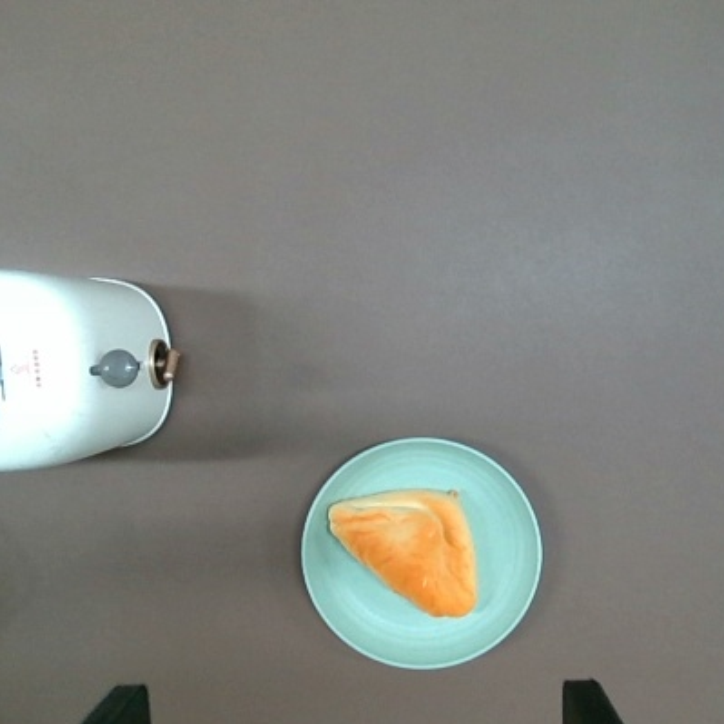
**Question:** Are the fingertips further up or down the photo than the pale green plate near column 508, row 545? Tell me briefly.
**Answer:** In the photo, the fingertips appear further down.

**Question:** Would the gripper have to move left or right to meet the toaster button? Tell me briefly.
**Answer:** Left, as far as I can tell.

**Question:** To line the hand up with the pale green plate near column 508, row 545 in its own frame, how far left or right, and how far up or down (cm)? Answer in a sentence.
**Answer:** Go 9.3 cm right and 9.3 cm down.

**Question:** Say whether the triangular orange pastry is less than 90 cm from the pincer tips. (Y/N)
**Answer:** Y.

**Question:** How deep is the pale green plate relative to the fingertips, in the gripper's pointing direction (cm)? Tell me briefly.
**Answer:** Roughly 42.8 cm.

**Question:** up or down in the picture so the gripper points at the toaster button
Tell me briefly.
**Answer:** Looks like up.

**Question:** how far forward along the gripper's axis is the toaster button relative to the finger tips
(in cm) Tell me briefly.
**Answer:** Around 29.9 cm to go.

